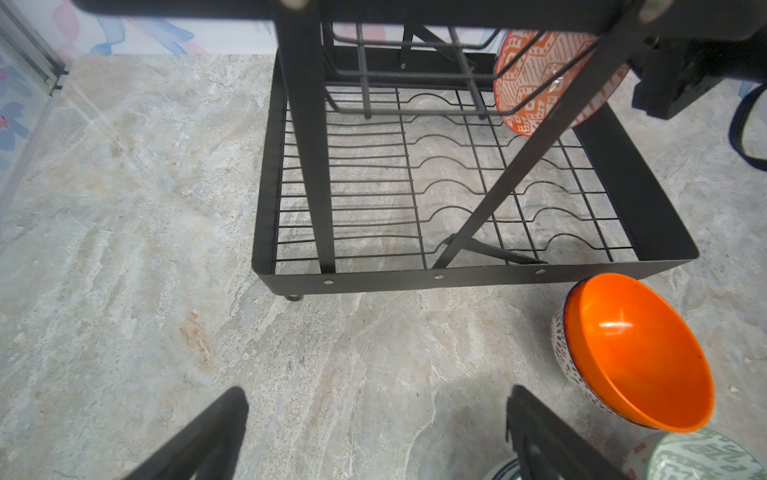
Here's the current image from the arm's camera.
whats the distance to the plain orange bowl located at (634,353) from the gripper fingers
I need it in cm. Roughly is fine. 29 cm
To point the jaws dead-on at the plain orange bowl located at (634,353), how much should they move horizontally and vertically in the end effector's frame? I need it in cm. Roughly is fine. 24 cm right, then 11 cm down
